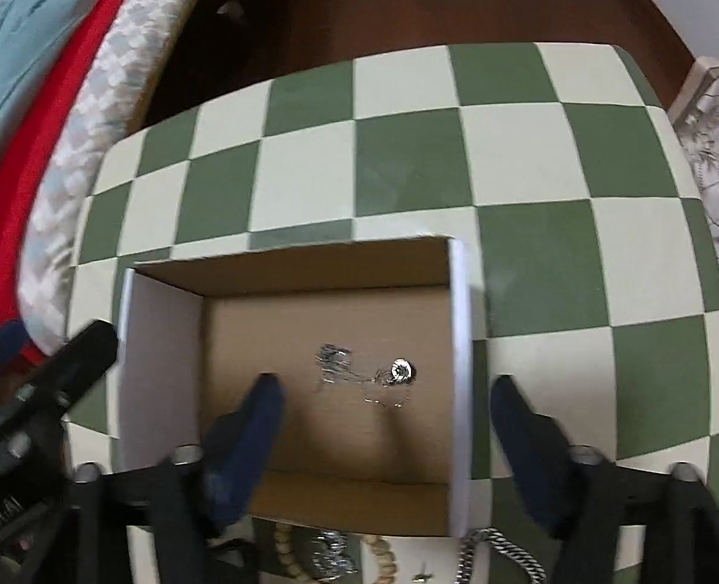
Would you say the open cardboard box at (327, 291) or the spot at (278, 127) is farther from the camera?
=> spot at (278, 127)
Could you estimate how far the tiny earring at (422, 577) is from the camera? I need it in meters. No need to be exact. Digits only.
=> 0.17
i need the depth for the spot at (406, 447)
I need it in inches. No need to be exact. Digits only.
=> 7
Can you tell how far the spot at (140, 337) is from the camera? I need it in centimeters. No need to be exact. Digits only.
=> 18
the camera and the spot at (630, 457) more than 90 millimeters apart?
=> Yes
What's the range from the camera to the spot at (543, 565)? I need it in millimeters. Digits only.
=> 152
